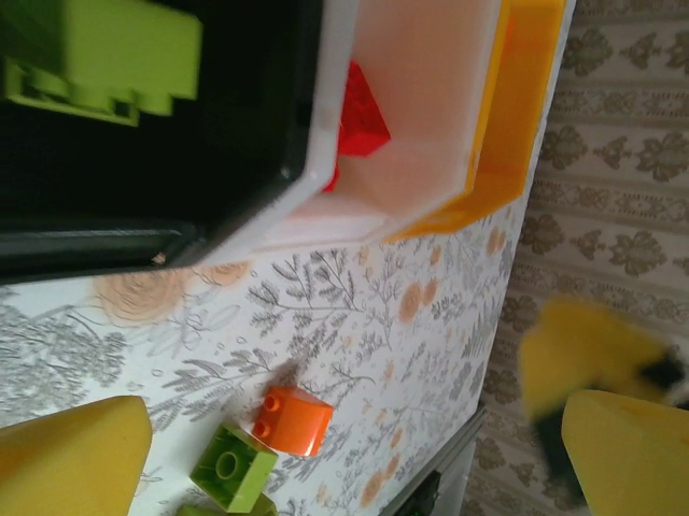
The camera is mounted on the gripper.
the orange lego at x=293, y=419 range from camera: 24.5 cm
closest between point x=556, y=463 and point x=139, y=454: point x=139, y=454
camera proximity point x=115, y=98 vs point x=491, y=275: point x=115, y=98
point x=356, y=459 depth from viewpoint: 38.0 cm
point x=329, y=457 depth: 33.9 cm
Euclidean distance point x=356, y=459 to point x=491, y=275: 32.4 cm
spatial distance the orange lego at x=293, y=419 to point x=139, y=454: 16.3 cm
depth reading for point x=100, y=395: 16.9 cm
